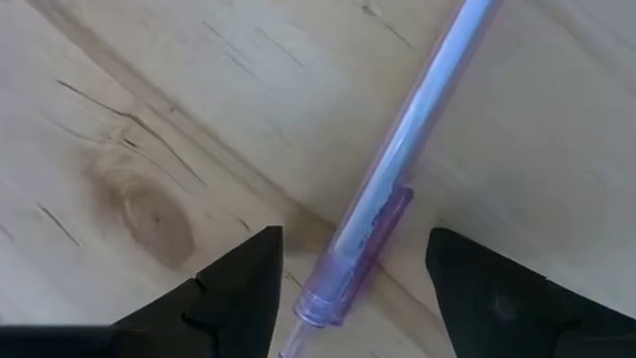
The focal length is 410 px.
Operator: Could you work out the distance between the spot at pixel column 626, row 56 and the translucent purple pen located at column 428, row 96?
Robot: Around 4.5 cm
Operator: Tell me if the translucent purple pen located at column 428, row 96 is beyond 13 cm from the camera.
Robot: No
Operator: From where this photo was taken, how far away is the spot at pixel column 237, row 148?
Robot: Around 9.7 cm
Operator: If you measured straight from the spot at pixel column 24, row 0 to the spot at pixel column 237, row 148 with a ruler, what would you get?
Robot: Around 6.2 cm
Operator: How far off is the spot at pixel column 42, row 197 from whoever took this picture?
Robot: Around 10.2 cm
